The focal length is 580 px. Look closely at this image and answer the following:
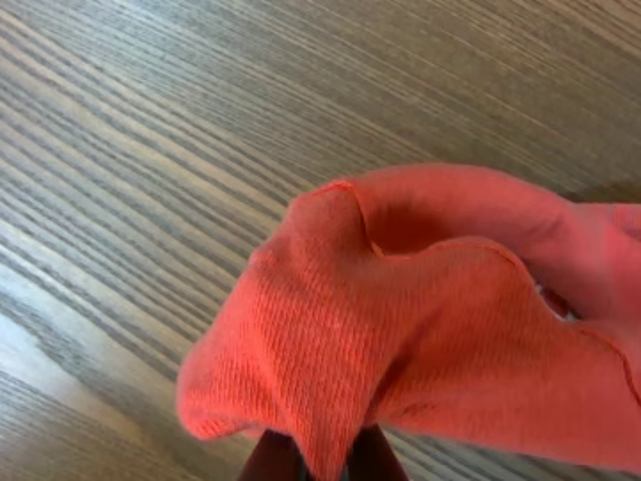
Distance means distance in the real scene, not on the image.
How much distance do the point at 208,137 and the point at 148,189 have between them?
36 millimetres

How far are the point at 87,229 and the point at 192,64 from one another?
8.9 centimetres

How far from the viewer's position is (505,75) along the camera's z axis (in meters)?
0.249

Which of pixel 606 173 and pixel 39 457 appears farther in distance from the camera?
pixel 39 457

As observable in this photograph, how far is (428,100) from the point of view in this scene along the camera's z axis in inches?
9.89

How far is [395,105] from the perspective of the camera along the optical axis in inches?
9.93

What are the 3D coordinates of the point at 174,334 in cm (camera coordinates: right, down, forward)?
(-6.8, 4.4, 27.2)

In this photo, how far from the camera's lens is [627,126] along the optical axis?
250mm

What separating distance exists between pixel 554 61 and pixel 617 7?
0.035m

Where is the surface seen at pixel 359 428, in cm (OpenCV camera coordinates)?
(0.6, 2.6, 8.2)

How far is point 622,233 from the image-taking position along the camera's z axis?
0.740 ft

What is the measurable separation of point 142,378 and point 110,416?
0.98 inches

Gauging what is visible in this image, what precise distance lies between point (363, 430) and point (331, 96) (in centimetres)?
19.5

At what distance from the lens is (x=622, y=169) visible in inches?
9.95

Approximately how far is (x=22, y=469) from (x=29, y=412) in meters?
0.030

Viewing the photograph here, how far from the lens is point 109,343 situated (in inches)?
10.77

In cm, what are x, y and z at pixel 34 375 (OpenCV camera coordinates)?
(-13.6, 6.4, 27.8)

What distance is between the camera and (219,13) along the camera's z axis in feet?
0.817

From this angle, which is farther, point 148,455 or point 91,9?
point 148,455

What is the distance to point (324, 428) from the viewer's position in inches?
3.25

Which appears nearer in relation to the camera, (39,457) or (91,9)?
(91,9)
